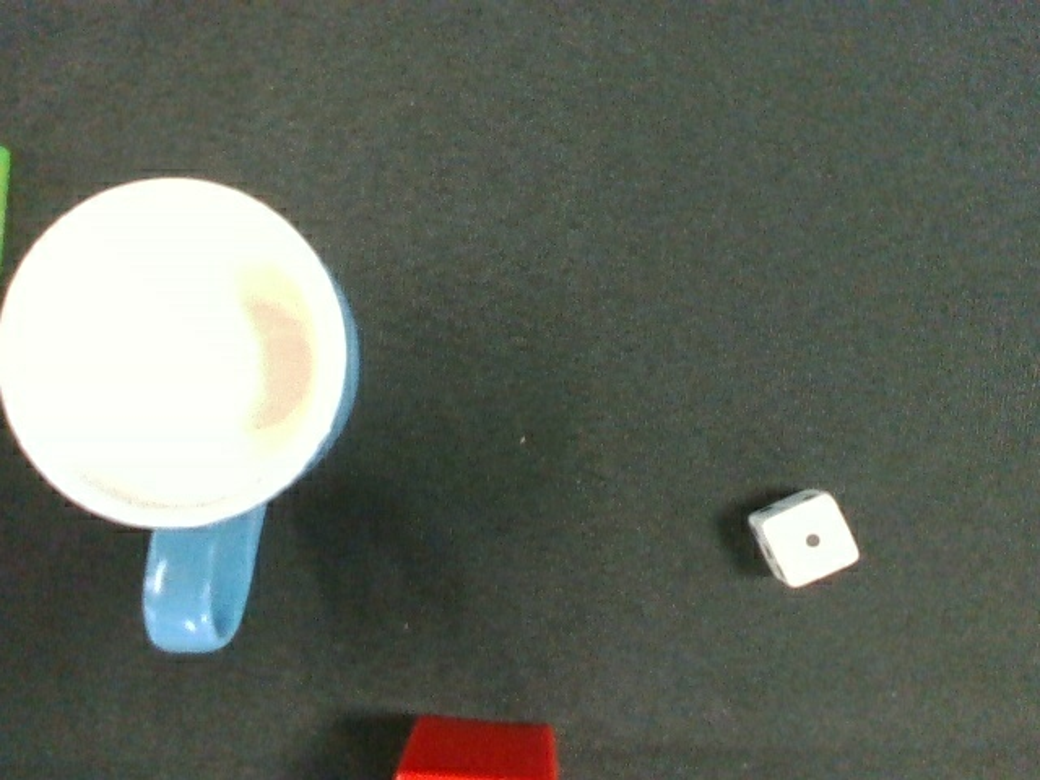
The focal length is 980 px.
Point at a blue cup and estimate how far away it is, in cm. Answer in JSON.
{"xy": [164, 359], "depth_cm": 21.4}
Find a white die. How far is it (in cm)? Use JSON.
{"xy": [805, 538], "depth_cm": 21.2}
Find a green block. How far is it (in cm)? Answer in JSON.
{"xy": [5, 213], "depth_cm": 23.2}
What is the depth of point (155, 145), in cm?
23.2
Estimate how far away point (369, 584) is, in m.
0.229
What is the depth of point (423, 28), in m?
0.231
